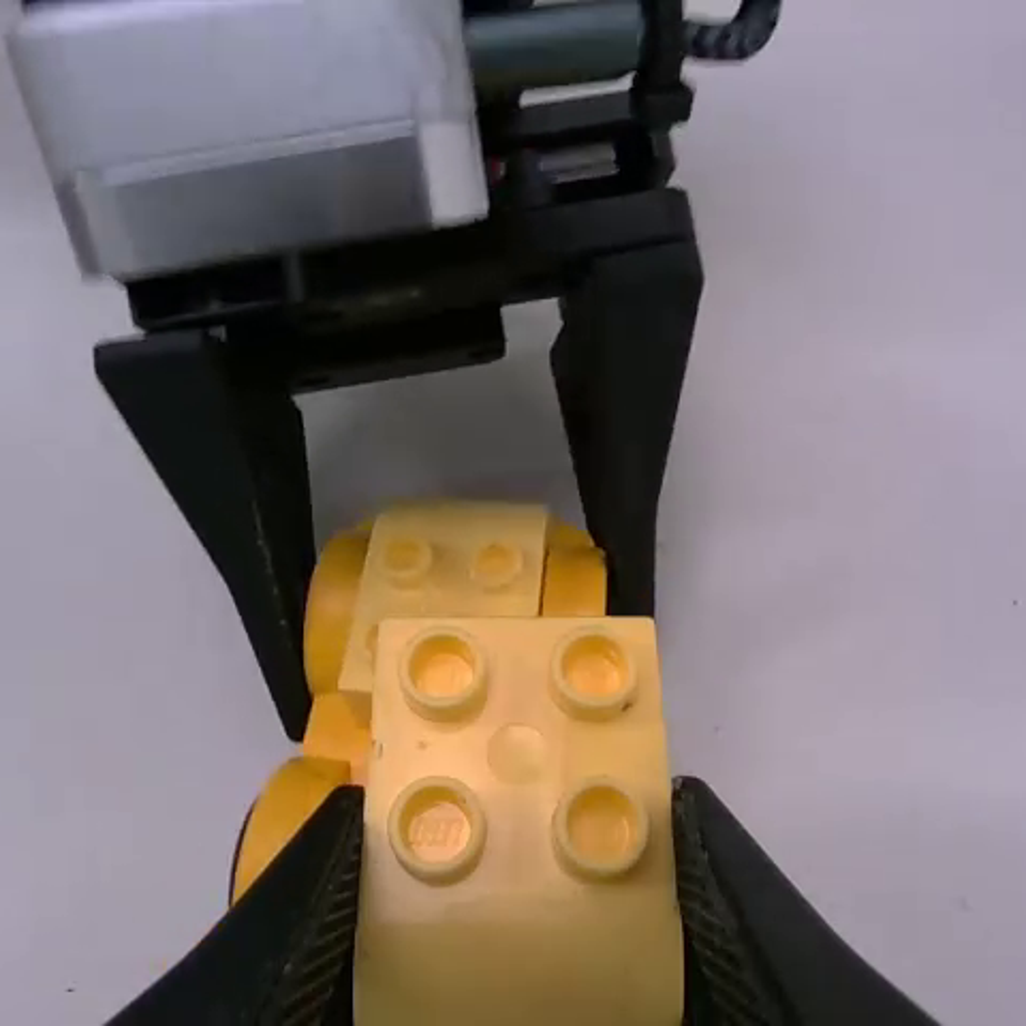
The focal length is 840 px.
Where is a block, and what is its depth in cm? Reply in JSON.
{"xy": [520, 907], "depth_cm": 8.4}
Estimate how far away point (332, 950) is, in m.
0.08
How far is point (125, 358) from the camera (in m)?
0.13
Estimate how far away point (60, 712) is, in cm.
18.2
